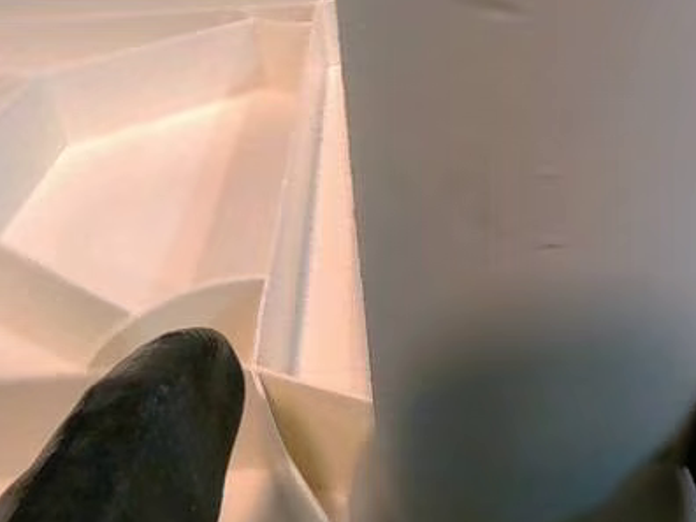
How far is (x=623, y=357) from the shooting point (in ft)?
0.207

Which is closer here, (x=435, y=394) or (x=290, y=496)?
(x=435, y=394)

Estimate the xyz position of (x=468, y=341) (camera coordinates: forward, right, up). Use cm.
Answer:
(6.1, 1.0, -0.7)

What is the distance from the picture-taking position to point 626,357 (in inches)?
2.48

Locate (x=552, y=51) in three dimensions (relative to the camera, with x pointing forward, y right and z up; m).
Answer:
(0.051, 0.015, 0.015)

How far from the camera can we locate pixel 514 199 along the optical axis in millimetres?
55

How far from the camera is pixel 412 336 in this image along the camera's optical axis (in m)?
0.063

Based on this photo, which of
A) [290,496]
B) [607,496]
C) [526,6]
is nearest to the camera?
[526,6]

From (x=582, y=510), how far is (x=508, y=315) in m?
0.027

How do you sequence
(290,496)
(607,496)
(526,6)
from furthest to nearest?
(290,496) → (607,496) → (526,6)

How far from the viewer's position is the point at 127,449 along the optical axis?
6.9cm

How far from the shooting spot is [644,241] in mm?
57

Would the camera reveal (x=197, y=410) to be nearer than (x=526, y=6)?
No

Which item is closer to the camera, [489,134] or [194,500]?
[489,134]

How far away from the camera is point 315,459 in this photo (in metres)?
0.111

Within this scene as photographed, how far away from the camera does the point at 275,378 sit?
0.111 meters

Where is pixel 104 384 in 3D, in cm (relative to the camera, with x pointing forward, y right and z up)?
(7.9, -2.7, -1.3)

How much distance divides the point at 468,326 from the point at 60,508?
3.9 cm

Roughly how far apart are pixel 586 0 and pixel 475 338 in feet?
0.092

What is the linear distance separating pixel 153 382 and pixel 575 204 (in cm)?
4.9

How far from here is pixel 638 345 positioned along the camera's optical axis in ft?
0.206

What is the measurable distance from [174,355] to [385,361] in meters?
0.031
